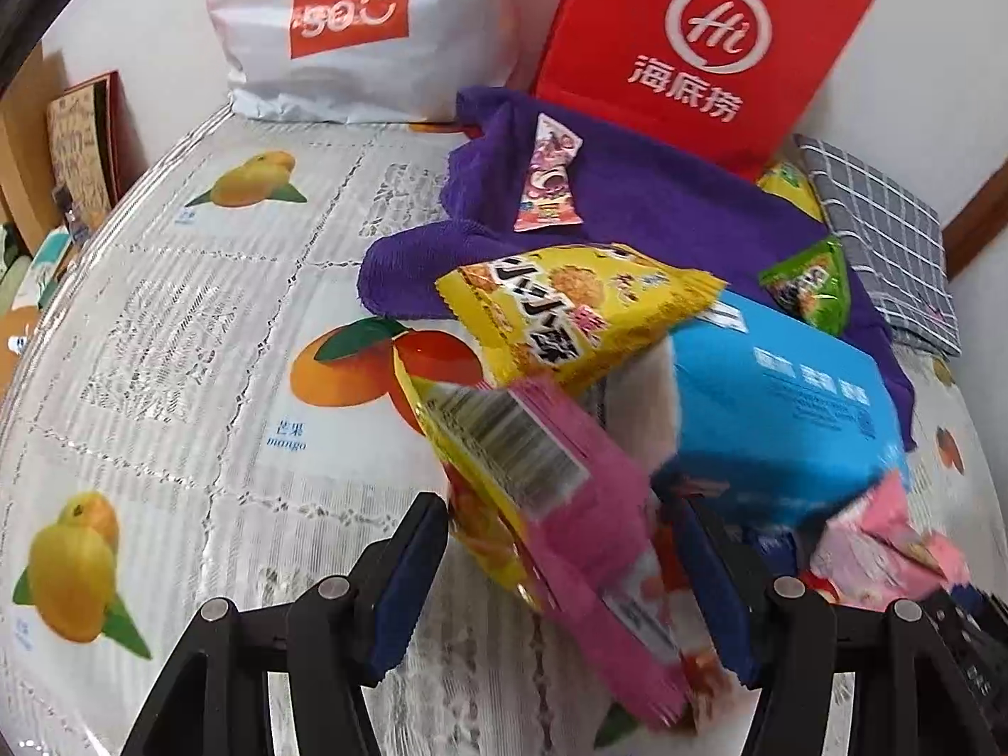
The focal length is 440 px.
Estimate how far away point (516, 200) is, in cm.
24.5
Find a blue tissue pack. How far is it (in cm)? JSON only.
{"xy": [767, 416], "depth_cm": 14.5}
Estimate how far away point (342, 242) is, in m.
0.198
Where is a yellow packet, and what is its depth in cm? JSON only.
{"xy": [570, 314], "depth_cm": 13.7}
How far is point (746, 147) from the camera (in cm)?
32.3
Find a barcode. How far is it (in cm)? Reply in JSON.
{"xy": [515, 448], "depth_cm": 9.2}
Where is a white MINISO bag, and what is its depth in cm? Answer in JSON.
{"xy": [369, 44], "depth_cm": 20.5}
